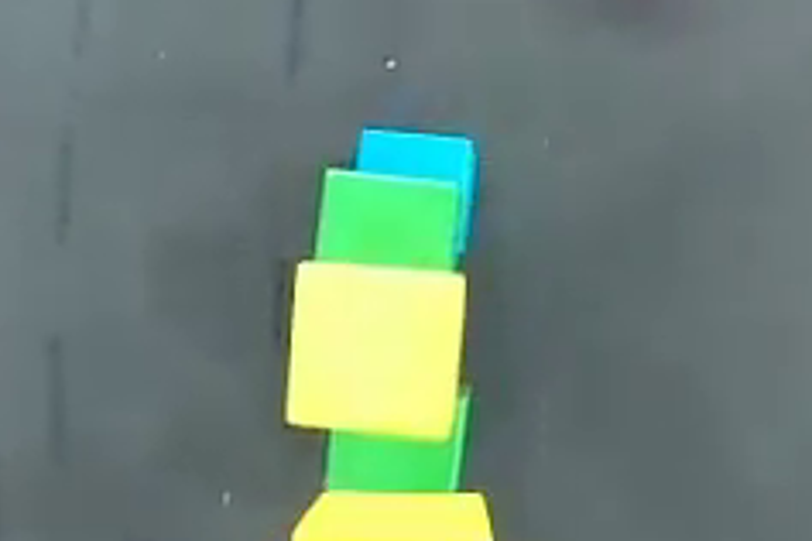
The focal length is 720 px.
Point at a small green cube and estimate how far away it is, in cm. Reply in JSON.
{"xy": [375, 217], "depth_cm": 15.8}
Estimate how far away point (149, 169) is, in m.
0.228
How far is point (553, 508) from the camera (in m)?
0.214
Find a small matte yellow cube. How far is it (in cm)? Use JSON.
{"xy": [375, 333], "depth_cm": 13.0}
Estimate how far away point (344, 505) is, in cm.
12.4
